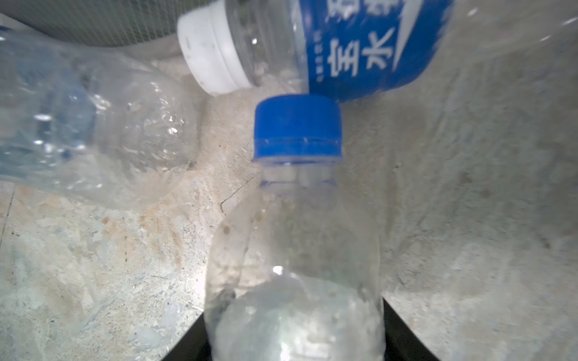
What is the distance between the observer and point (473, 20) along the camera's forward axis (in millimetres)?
108

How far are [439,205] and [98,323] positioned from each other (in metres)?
0.230

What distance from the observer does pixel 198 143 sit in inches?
4.94

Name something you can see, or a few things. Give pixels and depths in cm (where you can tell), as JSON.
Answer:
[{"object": "blue-capped bottle", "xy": [293, 244]}, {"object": "blue-label bottle", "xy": [365, 46], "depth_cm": 6.0}]

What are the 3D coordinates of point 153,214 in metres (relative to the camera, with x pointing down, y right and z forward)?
(0.022, -0.092, 0.130)

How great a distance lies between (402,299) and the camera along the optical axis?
119mm

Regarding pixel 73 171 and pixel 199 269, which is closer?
pixel 73 171

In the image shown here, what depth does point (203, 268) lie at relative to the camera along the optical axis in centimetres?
12.9

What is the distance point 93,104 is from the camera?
0.070 metres

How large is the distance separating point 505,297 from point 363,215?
8.9cm

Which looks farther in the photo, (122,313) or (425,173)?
(122,313)

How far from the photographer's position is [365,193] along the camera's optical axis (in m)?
0.117

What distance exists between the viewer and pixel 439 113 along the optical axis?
11.2 cm

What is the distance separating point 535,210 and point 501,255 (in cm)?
2.9

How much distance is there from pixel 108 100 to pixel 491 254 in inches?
7.51

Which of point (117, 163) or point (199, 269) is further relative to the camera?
point (199, 269)

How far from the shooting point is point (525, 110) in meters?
0.108

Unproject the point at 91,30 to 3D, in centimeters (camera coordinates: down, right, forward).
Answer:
(-6.3, -9.5, 9.3)
